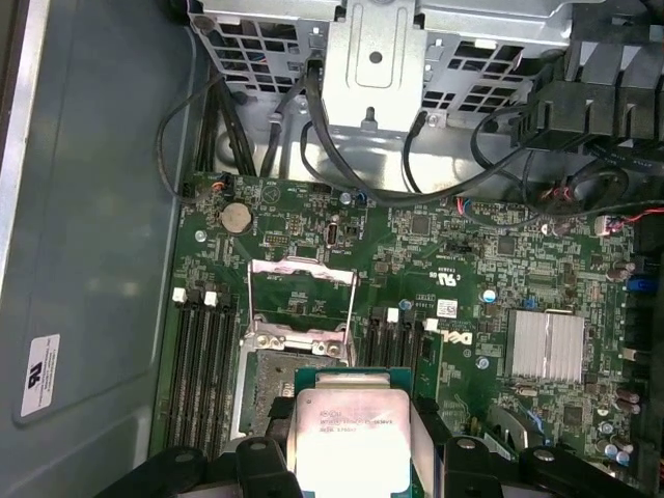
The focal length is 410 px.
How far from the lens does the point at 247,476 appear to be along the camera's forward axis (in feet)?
0.304

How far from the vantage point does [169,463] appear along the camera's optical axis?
10.0 centimetres

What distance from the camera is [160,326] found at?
26.9 cm

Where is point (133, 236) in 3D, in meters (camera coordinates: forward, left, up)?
(0.225, 0.107, 0.010)

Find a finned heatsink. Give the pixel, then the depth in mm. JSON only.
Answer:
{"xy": [547, 348], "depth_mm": 259}

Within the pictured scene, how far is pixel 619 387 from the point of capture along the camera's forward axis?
264mm

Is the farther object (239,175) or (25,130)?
(239,175)

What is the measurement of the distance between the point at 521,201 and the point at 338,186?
12.8 centimetres

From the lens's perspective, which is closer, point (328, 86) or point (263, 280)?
point (328, 86)

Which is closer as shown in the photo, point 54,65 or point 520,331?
point 54,65

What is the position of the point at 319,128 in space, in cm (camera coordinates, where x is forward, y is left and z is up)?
(21.2, 0.5, 6.5)

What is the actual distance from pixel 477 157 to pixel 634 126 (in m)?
0.084

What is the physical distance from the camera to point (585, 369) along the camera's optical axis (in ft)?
0.871

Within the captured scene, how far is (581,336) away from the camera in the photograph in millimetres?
259

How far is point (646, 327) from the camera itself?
0.258 m

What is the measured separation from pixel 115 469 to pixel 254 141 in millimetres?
227

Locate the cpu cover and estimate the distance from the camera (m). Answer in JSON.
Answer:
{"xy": [302, 268], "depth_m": 0.231}

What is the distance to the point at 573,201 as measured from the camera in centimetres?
26.9

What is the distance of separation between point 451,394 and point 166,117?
0.248 meters
